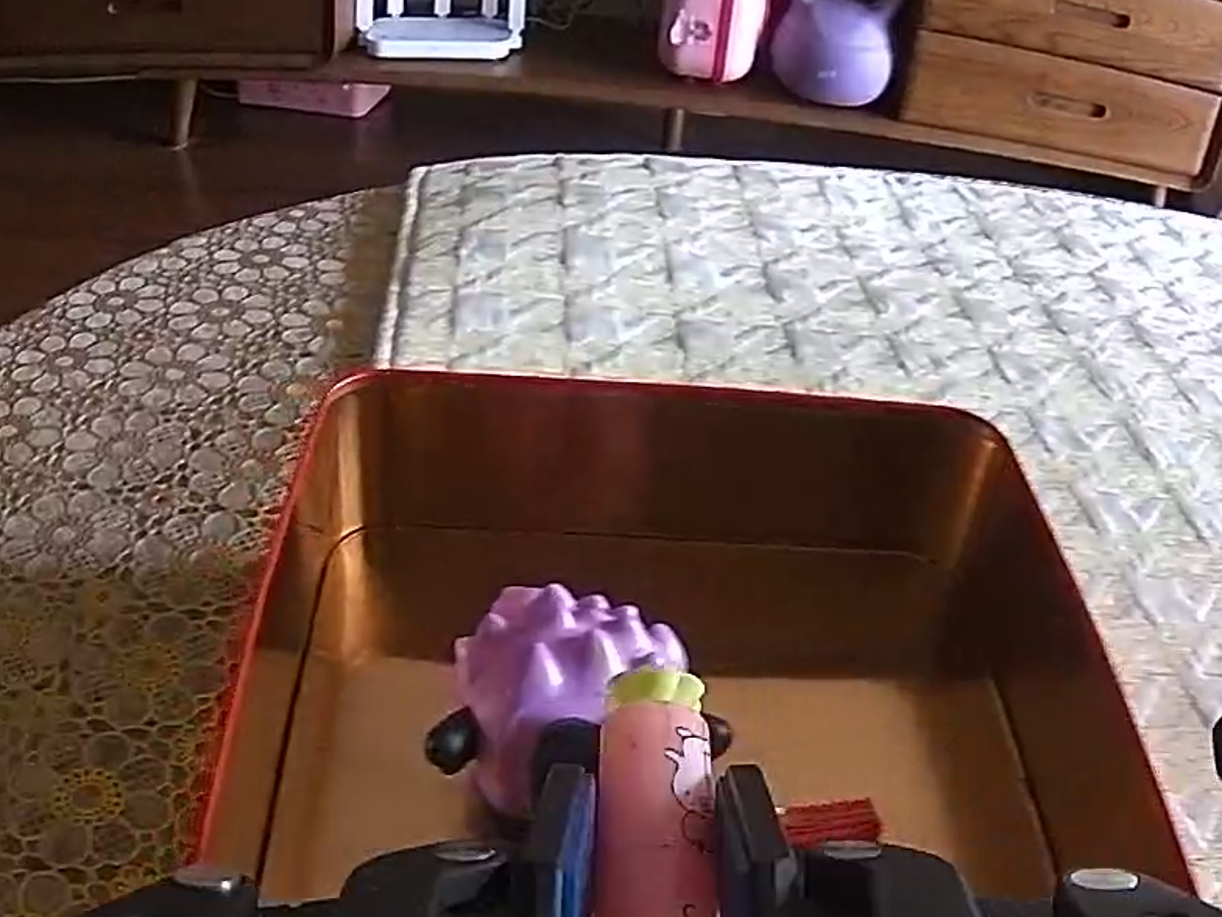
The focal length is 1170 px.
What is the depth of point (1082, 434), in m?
0.430
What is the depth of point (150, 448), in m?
0.369
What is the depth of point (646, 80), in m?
1.630
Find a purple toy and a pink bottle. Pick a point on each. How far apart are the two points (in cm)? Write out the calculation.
Purple toy: pixel (538, 662), depth ≈ 23.6 cm
Pink bottle: pixel (660, 782), depth ≈ 14.9 cm
Gap across the image ≈ 2.5 cm
Depth gap = 23.6 - 14.9 = 8.7 cm
Total distance = √(gap across the image² + depth gap²) = √(2.5² + 8.7²) = 9.1 cm
